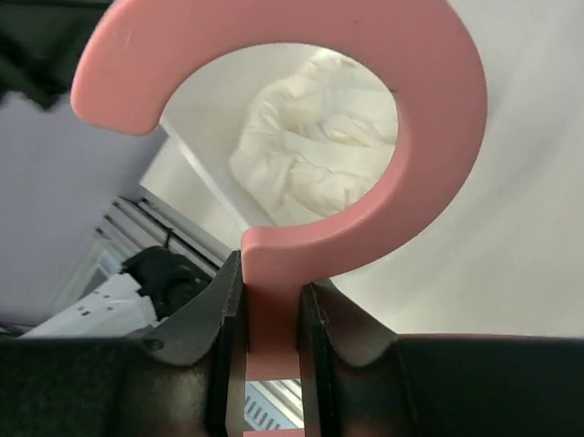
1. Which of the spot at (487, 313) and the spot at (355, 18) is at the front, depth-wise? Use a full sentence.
Checking the spot at (487, 313) against the spot at (355, 18), the one with less depth is the spot at (355, 18).
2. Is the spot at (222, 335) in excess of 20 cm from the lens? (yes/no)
No
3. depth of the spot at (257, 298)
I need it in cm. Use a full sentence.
The picture puts the spot at (257, 298) at a depth of 11.8 cm.
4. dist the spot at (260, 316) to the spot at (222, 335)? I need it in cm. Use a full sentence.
The straight-line distance between the spot at (260, 316) and the spot at (222, 335) is 4.0 cm.
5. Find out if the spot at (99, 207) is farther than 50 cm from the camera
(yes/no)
Yes
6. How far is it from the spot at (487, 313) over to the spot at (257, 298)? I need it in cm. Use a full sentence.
The segment joining the spot at (487, 313) and the spot at (257, 298) has a length of 44.7 cm.
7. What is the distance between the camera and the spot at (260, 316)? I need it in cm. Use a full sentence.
Along the camera's viewing axis, the spot at (260, 316) is 12.1 cm out.
